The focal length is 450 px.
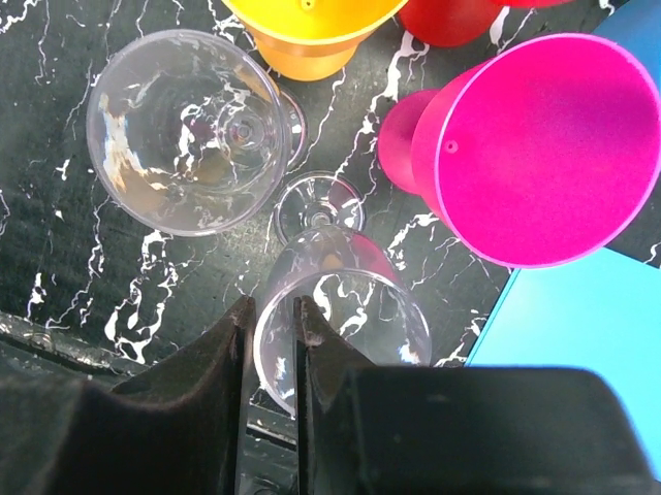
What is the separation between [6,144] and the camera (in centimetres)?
30.8

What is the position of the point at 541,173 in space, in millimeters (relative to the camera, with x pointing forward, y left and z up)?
(222, -101, 35)

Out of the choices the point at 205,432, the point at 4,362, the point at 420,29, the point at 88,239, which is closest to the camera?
the point at 205,432

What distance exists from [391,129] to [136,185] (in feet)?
0.740

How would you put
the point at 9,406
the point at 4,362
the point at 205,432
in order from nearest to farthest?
the point at 9,406, the point at 205,432, the point at 4,362

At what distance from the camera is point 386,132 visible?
0.320 meters

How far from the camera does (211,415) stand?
66mm

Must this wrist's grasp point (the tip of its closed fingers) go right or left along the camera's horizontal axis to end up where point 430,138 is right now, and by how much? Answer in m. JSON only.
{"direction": "right", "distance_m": 0.058}

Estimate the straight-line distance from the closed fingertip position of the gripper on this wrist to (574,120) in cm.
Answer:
15.6

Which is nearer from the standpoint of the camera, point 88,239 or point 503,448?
point 503,448

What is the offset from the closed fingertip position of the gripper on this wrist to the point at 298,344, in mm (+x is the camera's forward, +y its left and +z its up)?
(-49, -12, -3)

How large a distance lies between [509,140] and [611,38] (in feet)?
0.215

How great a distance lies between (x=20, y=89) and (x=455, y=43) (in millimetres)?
305

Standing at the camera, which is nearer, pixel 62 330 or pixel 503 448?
pixel 503 448

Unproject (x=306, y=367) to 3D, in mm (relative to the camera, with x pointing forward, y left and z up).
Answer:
(88, 5, -24)

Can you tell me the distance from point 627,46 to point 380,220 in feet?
0.615

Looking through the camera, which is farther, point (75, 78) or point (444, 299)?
point (444, 299)

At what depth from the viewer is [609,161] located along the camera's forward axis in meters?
0.189

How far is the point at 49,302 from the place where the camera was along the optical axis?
13.42 inches

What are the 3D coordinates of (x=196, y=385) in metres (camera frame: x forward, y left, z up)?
(0.071, 0.022, -0.023)

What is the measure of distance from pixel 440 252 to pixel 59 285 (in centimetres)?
30.0

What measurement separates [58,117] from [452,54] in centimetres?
28.1

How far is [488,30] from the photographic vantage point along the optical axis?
1.018ft

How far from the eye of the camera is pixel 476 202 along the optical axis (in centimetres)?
23.5

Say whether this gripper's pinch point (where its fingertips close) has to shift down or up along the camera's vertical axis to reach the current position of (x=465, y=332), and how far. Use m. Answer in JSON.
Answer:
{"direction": "down", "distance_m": 0.050}

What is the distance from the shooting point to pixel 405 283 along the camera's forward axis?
35.5 centimetres

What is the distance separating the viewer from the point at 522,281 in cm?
35.8
